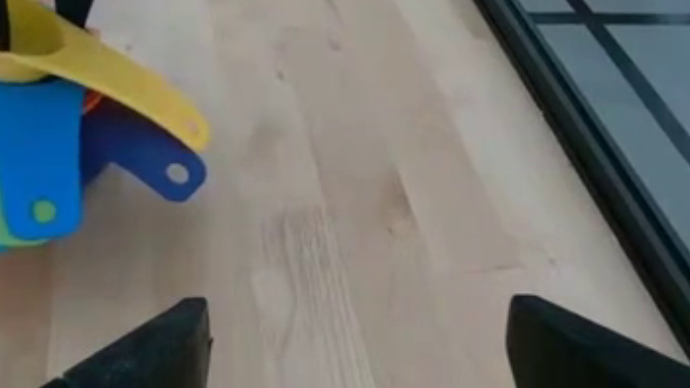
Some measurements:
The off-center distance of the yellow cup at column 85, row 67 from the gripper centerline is 10.1 centimetres left.
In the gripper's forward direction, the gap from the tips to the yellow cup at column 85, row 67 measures 18.4 centimetres.
